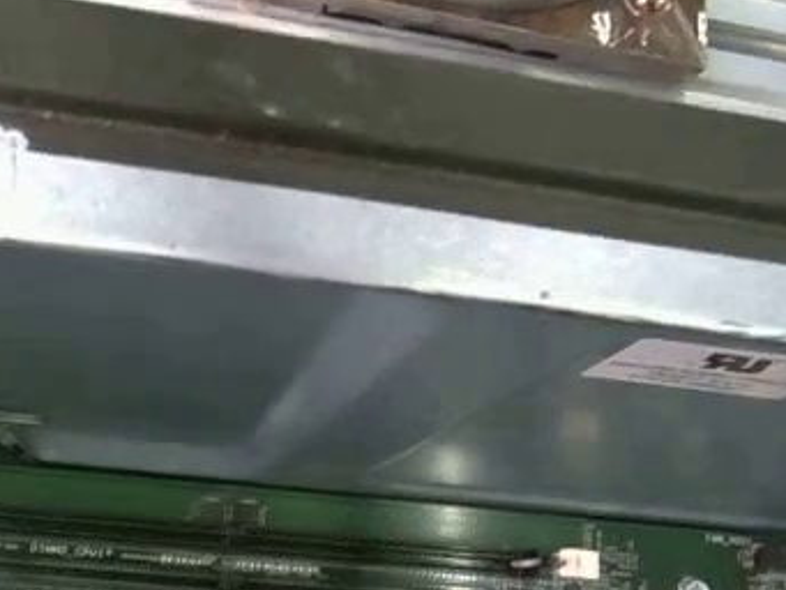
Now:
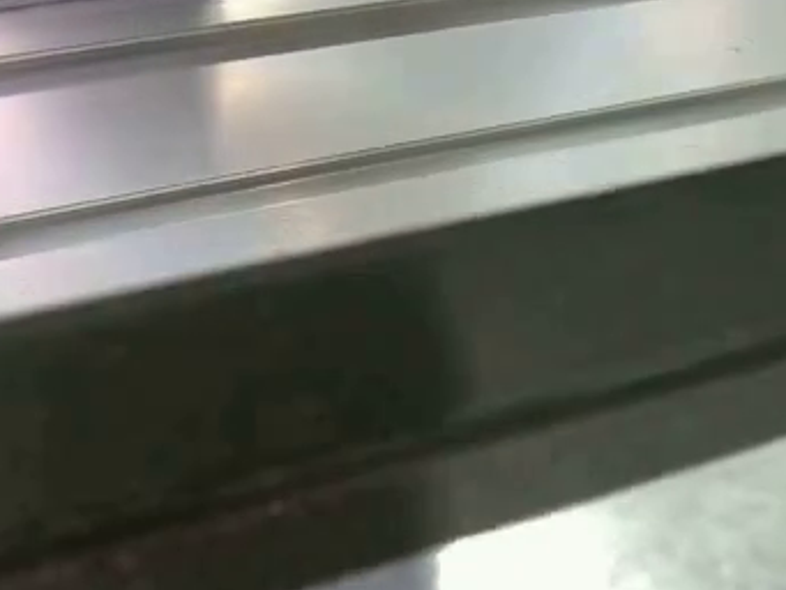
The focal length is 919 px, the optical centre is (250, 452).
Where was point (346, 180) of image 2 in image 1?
hidden
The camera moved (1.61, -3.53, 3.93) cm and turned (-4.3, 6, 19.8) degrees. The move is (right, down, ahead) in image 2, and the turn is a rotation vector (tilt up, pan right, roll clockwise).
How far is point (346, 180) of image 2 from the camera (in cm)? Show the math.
Same point in image 1: hidden, so can't triangulate
Depth by eye: about 22.5 cm
